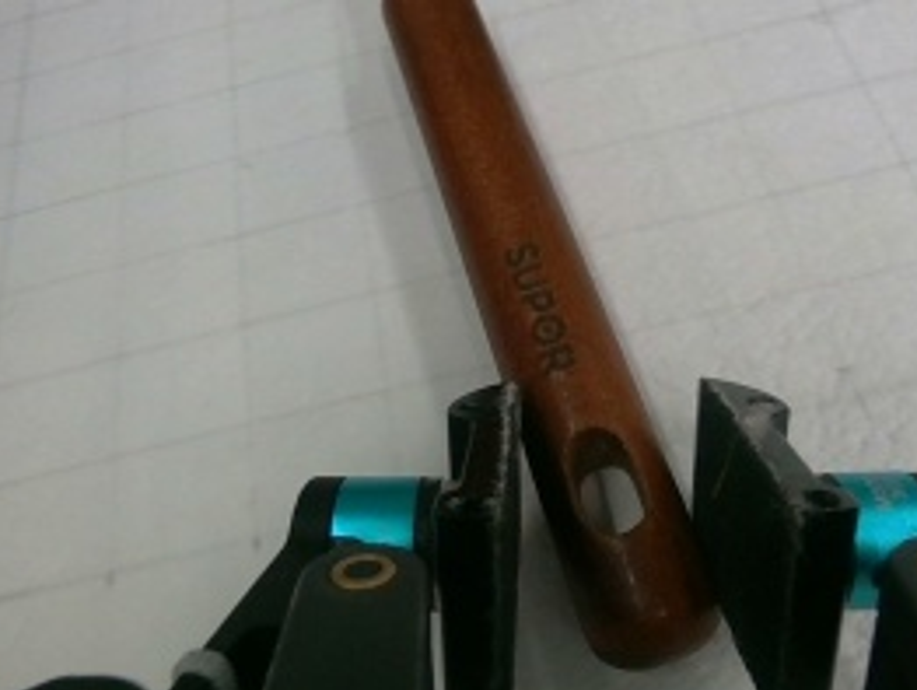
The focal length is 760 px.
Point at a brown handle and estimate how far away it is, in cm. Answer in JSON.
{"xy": [642, 600], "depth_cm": 8.4}
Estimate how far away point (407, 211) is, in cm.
13.9
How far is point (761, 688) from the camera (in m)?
0.07
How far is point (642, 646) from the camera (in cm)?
8.4
